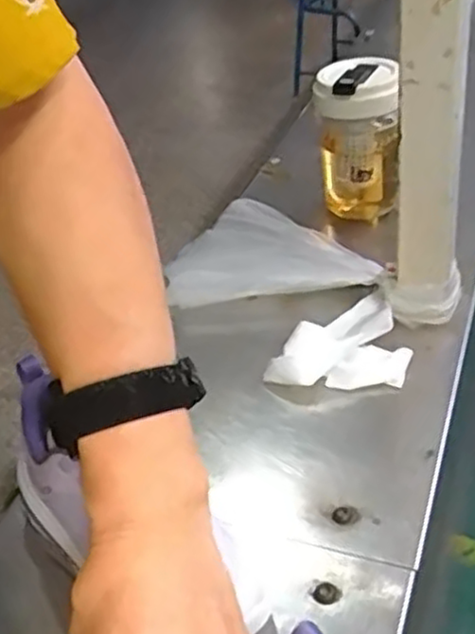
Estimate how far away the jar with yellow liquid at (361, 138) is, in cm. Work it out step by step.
Endpoints: (356, 57), (356, 220)
Real size ≈ 15.3 cm
Apparent size = 220 − 57 = 163 px
Focal length ≈ 730 px
Distance = focal length × real size ÷ apparent size = 730 × 15.3 ÷ 163 = 68.5 cm
